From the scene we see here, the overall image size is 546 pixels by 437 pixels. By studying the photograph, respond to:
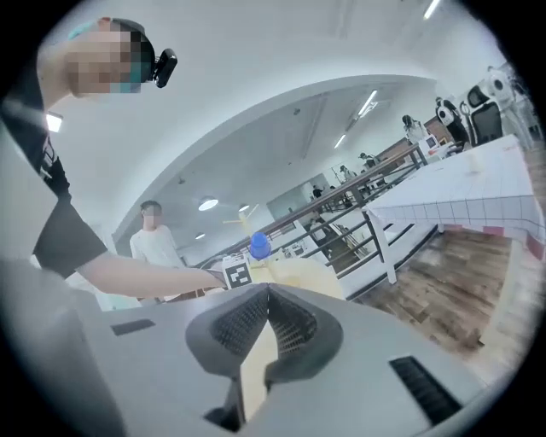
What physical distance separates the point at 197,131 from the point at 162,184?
84.2 centimetres

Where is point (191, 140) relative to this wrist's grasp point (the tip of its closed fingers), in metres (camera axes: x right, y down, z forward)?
(-0.858, -0.944, 1.043)

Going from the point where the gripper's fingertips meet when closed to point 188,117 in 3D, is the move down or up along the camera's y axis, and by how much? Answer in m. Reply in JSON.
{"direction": "up", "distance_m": 1.315}

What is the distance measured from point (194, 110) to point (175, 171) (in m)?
0.792

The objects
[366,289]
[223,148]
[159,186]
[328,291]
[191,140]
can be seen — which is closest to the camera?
[328,291]

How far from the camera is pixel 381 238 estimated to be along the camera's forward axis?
2.682ft

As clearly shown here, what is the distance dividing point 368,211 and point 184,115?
2205 mm

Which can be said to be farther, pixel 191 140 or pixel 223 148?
pixel 223 148

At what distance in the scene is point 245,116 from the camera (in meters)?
1.156

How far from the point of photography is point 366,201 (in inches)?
41.76

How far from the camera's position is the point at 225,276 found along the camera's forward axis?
0.279 meters

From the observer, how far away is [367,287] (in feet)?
3.252

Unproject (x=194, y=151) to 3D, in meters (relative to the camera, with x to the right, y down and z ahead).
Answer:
(-0.866, -0.804, 1.252)

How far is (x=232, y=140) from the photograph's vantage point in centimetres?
308.4

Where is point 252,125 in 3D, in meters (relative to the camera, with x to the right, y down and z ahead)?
(-0.482, -2.528, 2.937)

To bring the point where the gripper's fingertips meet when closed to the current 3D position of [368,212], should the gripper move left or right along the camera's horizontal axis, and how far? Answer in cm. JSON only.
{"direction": "right", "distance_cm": 72.6}

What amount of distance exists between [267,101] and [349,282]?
6.881 feet

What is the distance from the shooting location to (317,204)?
3.611 feet

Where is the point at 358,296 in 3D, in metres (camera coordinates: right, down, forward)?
(0.868, 0.738, 1.014)

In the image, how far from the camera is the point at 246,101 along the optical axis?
3.523 feet

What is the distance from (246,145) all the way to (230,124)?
2.765 meters

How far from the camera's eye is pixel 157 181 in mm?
1272

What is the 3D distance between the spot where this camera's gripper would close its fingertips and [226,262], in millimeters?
216

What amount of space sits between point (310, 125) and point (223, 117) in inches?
165.60

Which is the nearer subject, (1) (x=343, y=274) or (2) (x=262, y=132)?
(1) (x=343, y=274)

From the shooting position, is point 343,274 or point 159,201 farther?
point 159,201

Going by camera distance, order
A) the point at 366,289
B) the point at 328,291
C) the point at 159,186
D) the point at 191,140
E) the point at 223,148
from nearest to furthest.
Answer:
the point at 328,291
the point at 366,289
the point at 191,140
the point at 159,186
the point at 223,148
